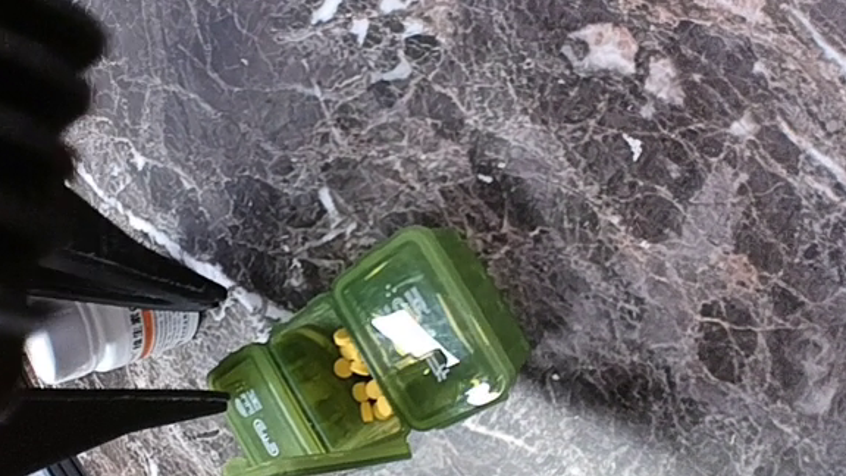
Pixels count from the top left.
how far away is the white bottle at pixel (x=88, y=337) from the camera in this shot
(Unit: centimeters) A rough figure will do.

14 centimeters.

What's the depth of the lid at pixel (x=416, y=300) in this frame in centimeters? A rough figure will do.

10 centimeters.

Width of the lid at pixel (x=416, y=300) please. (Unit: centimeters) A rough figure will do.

3 centimeters.

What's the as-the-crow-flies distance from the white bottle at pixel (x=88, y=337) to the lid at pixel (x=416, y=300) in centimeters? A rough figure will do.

10 centimeters.

